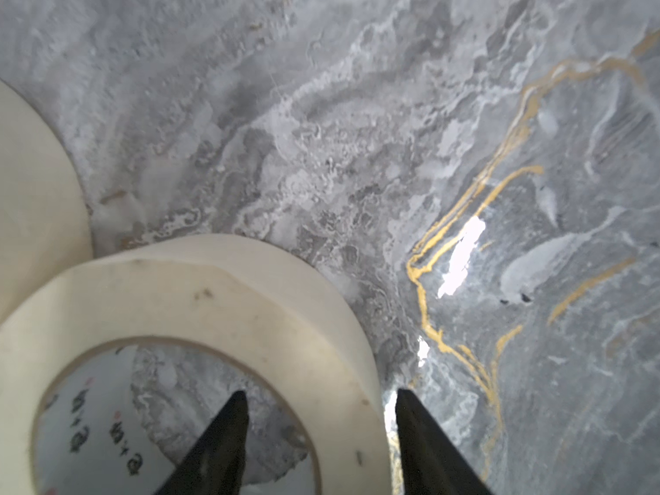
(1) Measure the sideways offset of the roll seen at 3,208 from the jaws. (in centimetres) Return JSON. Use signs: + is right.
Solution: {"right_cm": -9.0}
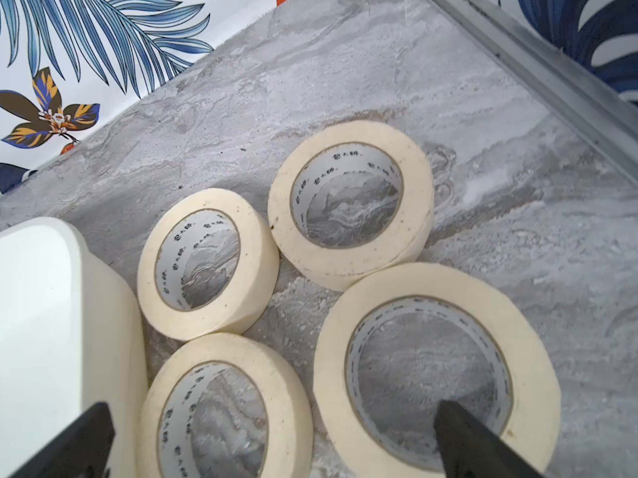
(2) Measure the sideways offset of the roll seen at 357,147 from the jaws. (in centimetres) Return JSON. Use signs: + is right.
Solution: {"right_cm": 5.8}
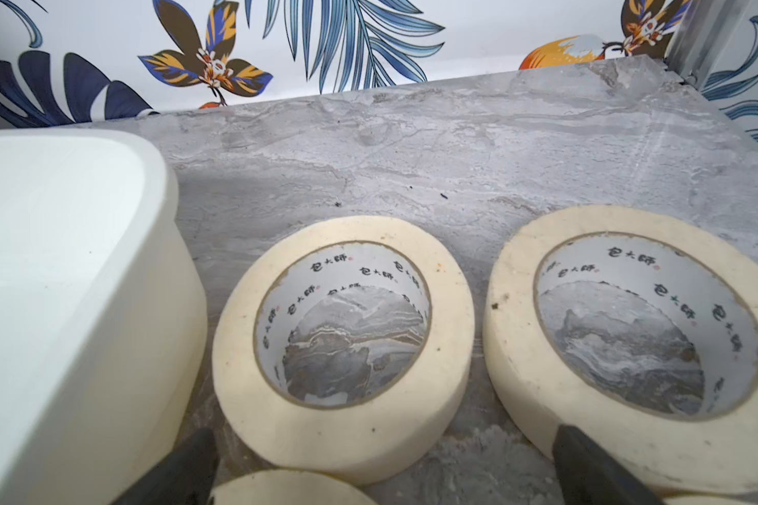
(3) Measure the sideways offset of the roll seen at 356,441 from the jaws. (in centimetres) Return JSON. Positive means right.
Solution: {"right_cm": -1.3}
